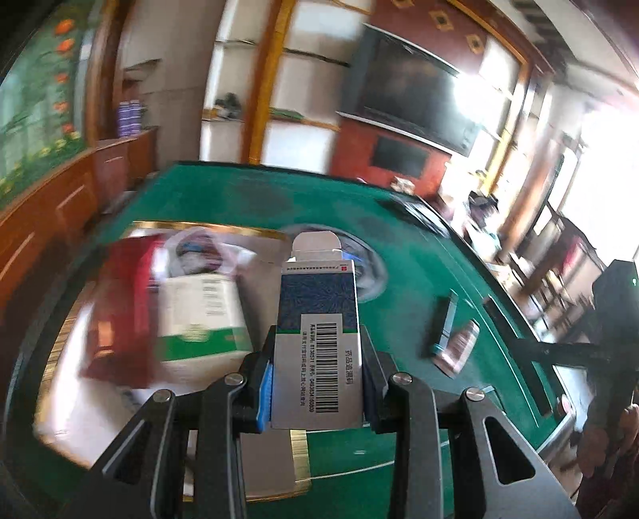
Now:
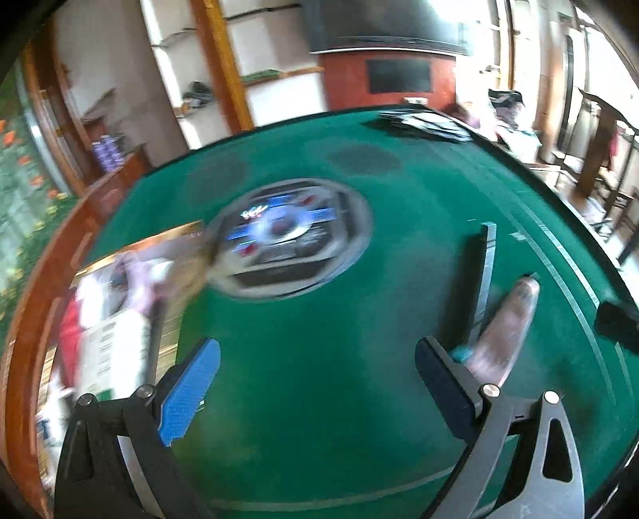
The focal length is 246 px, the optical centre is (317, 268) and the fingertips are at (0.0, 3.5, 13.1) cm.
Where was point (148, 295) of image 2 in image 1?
[234, 271]
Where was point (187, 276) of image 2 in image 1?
[264, 269]
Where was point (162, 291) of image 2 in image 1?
[241, 272]
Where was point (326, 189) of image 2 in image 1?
[357, 244]
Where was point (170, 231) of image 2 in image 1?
[243, 228]
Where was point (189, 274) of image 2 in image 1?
[266, 268]
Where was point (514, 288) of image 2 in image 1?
[465, 325]
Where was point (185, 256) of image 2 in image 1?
[268, 253]
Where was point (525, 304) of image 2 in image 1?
[471, 333]
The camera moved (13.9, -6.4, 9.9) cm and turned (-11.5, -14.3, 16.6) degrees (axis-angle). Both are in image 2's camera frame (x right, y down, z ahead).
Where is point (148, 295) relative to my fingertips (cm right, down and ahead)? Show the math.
Match in image 1: (234, 271)
Lens distortion: too large to triangulate
Depth by eye ≈ 20.8 cm
Right of the camera ≈ -17.4 cm
Down from the camera ≈ 2.8 cm
From the fingertips = (right, down, depth) - fingertips = (-17.4, 2.8, 20.8) - (0.0, 3.5, 13.1) = (-17.4, -0.7, 7.7) cm
Would closing now pinch that exact spot? no
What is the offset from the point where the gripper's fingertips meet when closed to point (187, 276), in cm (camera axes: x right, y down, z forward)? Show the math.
Match in image 1: (264, 269)
Lens distortion: too large to triangulate
Depth by eye ≈ 22.5 cm
Right of the camera ≈ -13.3 cm
Down from the camera ≈ 0.8 cm
From the fingertips = (right, down, depth) - fingertips = (-13.3, 0.8, 22.5) - (0.0, 3.5, 13.1) = (-13.3, -2.7, 9.4) cm
Would closing now pinch that exact spot? no
